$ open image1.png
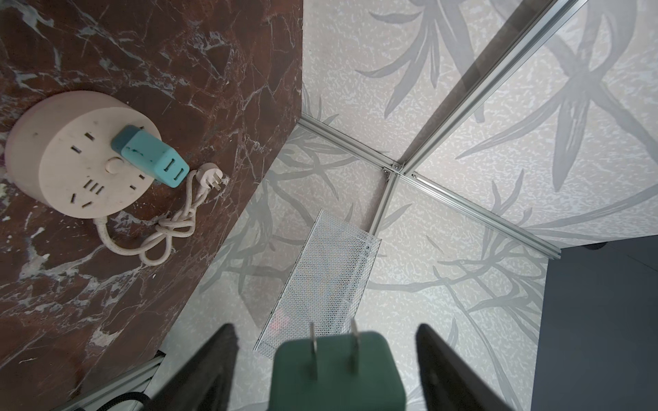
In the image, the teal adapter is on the left.
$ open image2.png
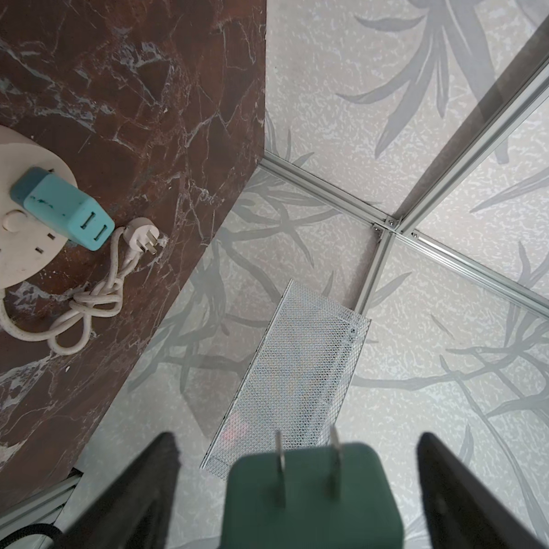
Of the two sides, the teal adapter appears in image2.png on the left.
